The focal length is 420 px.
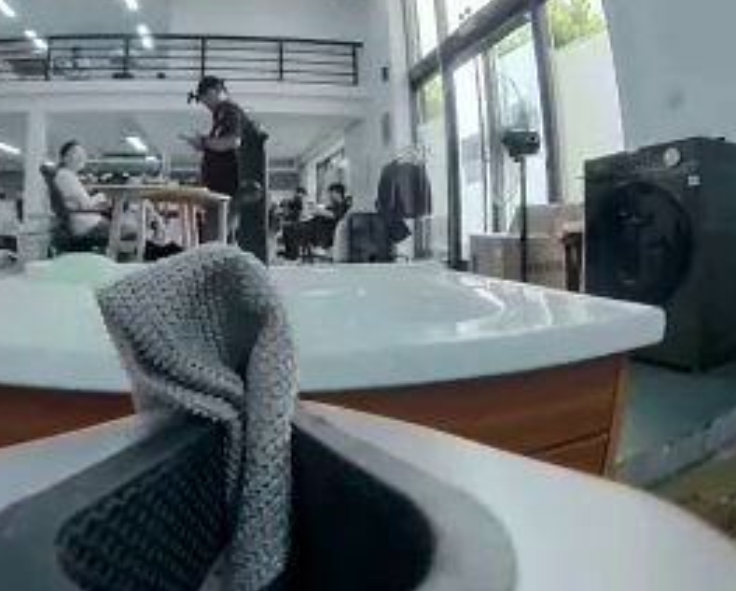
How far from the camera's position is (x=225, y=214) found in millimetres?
1631

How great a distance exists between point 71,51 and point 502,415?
7.845m

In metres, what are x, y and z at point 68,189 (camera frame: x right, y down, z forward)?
(-2.034, -0.664, 2.339)

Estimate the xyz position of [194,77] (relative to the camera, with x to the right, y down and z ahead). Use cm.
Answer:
(-270.6, -348.9, 574.1)

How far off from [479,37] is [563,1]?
3.800ft

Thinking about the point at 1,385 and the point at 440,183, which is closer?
the point at 1,385

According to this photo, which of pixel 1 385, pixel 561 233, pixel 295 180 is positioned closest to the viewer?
pixel 1 385

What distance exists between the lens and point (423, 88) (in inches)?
211.42

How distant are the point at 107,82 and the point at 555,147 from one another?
6113mm

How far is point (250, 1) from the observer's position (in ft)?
18.660

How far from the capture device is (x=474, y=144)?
4.534m

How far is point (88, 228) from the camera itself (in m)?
2.504

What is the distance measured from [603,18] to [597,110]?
27.66 inches

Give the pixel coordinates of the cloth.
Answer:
(214, 379)

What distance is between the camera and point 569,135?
323.8cm

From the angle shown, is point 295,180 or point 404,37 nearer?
point 404,37

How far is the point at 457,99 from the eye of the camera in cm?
470.3

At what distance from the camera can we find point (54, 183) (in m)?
2.297
